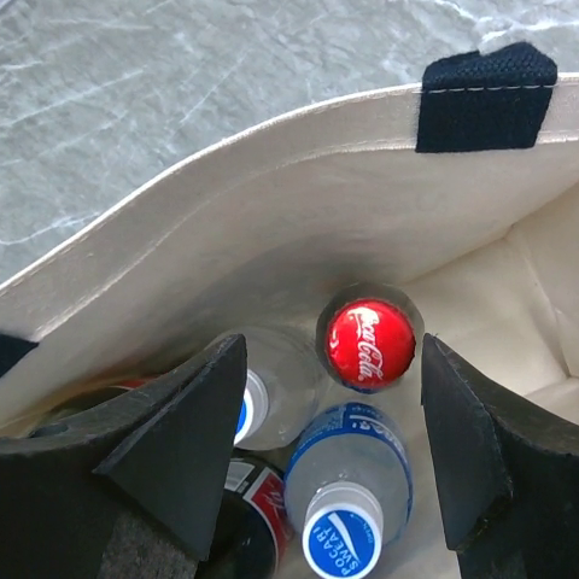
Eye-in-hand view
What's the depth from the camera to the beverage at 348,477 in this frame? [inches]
8.1 inches
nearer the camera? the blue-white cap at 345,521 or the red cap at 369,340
the red cap
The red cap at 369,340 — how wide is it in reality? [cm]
2.6 centimetres
